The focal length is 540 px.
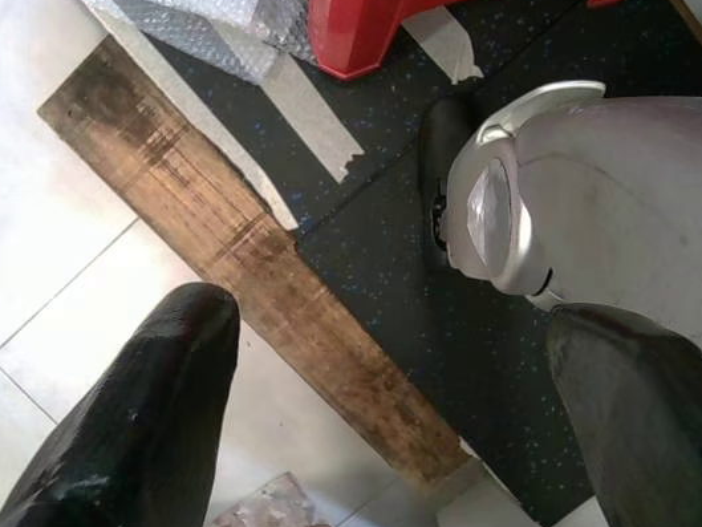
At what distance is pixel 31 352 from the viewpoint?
0.74 m

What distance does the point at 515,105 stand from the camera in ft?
0.90

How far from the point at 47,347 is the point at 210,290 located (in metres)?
0.77

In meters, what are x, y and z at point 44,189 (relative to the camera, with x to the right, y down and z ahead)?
(-0.407, -0.099, 0.701)

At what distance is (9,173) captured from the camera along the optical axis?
69.5cm

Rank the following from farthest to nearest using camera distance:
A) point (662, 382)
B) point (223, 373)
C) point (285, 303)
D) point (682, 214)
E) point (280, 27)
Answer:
1. point (285, 303)
2. point (280, 27)
3. point (682, 214)
4. point (223, 373)
5. point (662, 382)

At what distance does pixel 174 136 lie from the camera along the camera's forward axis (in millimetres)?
638

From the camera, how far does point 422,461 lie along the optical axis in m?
0.71

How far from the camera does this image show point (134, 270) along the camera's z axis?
725mm

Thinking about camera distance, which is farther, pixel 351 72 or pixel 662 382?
pixel 351 72

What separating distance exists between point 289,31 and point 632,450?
0.55m

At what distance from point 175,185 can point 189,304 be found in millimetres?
601

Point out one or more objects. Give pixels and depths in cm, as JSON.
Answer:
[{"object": "floor", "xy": [23, 214], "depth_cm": 70.5}]

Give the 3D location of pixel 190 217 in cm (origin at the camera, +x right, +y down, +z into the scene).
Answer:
(-19.7, -5.7, 65.5)

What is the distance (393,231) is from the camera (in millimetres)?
621

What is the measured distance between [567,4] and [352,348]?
463mm

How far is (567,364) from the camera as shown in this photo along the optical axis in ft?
0.32

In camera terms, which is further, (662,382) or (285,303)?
(285,303)
